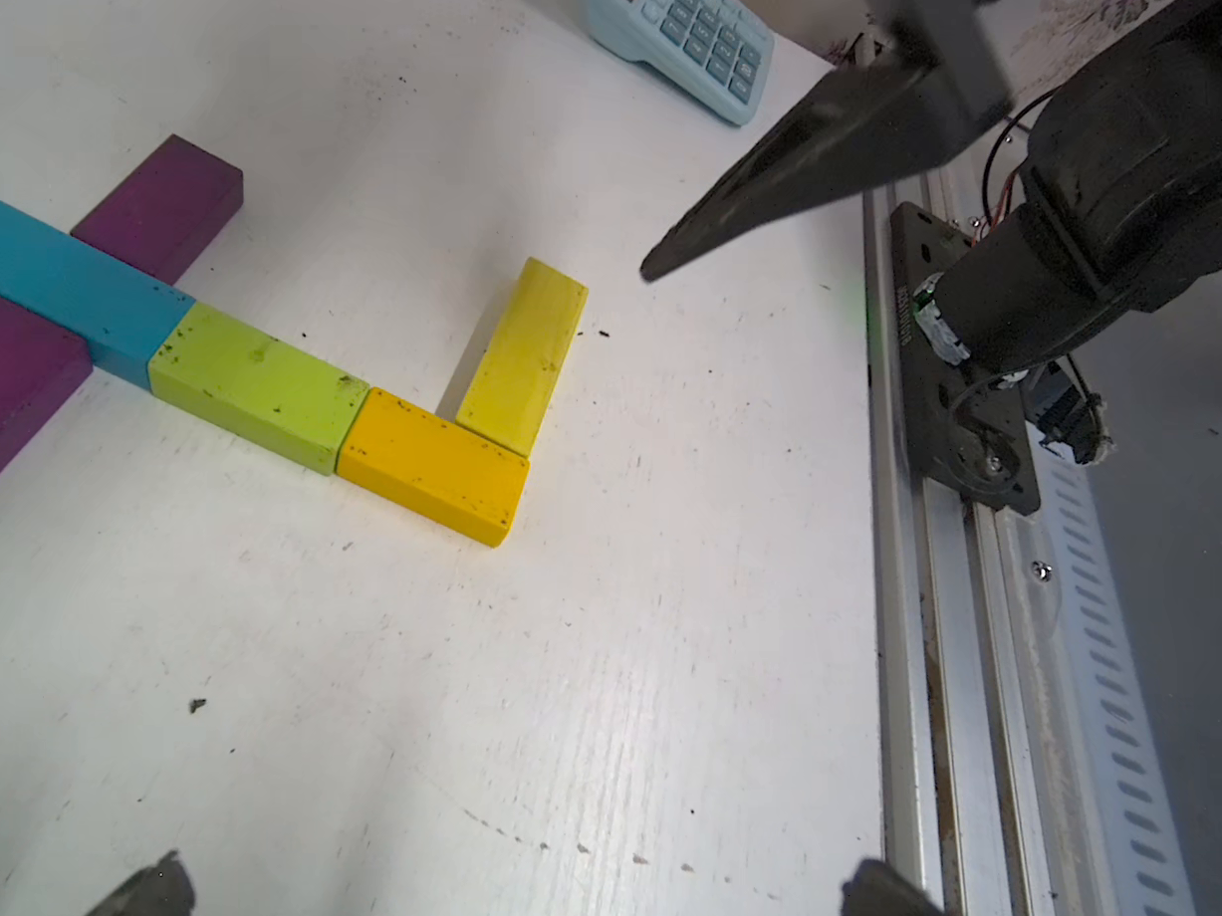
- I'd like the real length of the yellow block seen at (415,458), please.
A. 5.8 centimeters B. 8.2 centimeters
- A. 5.8 centimeters
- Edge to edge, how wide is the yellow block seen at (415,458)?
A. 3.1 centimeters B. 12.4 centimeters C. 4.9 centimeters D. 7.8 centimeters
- A. 3.1 centimeters
